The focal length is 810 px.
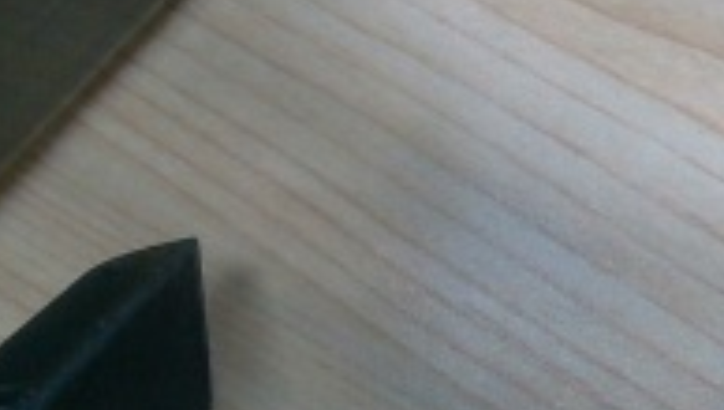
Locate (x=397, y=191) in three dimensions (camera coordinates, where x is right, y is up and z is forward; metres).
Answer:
(0.005, 0.002, 0.116)

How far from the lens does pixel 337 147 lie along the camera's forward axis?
0.12 m

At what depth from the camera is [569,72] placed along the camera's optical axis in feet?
0.41

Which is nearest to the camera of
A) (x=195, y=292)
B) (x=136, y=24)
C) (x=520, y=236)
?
(x=195, y=292)

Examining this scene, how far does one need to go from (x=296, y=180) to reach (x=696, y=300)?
0.190 ft

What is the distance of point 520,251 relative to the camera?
0.360ft

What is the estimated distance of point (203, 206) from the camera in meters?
0.12

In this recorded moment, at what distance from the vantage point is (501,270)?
108 millimetres

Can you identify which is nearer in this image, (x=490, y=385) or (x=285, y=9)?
(x=490, y=385)

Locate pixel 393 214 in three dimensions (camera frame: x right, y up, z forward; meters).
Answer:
(0.005, -0.001, 0.114)

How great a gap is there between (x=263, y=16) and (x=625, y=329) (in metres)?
0.08

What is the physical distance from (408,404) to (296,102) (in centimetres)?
5.0

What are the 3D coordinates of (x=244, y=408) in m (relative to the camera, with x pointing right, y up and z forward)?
(-0.014, -0.026, 0.102)

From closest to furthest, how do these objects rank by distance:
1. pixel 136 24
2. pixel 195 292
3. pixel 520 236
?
pixel 195 292 → pixel 520 236 → pixel 136 24

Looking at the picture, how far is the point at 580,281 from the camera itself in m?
0.11

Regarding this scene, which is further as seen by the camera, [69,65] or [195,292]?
[69,65]

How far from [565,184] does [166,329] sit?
6.0 cm

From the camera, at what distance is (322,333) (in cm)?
10.6

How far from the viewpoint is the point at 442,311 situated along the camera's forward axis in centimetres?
10.6

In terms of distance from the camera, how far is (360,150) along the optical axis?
12.0 cm

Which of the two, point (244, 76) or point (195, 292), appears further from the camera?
point (244, 76)

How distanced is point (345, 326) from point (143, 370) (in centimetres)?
3.4

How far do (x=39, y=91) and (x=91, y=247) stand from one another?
2.6cm
